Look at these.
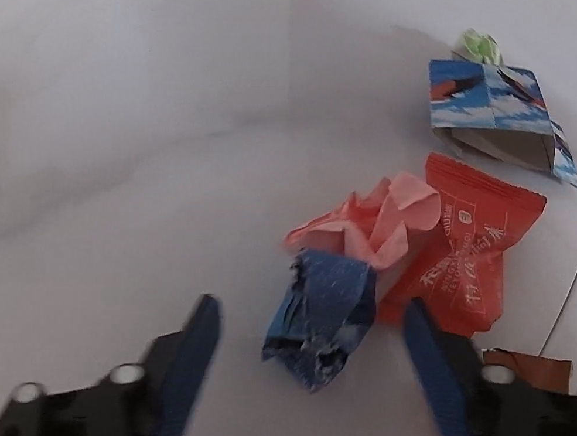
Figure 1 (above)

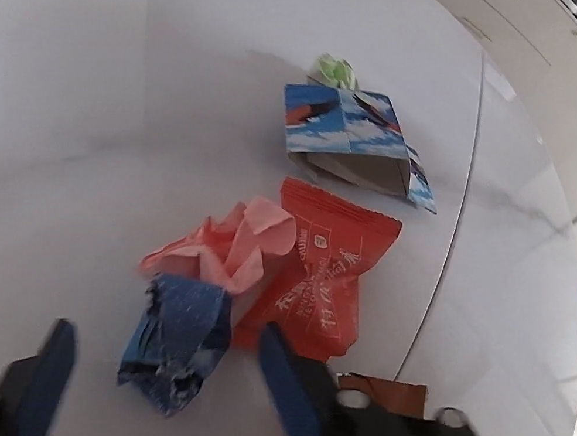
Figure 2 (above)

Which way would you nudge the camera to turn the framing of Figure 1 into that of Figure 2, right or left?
Right
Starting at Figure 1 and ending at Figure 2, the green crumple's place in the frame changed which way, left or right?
Left
